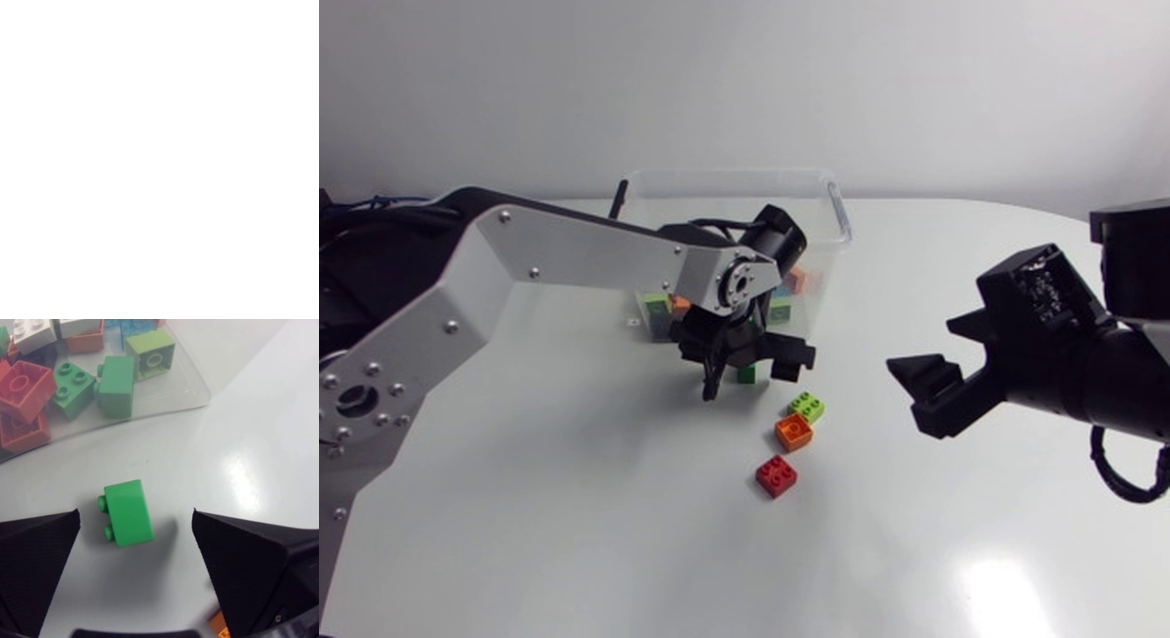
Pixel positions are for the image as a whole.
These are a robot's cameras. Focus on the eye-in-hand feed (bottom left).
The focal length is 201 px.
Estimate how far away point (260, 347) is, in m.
0.08
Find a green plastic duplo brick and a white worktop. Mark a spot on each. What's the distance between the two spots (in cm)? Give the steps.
Green plastic duplo brick: at (127, 514), depth ≈ 9.5 cm
White worktop: at (286, 435), depth ≈ 14.3 cm
Difference in the image plane ≈ 14.8 cm
Depth difference = 14.3 − 9.5 = 4.8 cm
Straight-line distance = √(difference in the image plane² + depth difference²) = √(14.8² + 4.8²) = 15.6 cm
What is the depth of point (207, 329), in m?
0.06
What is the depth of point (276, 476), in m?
0.13
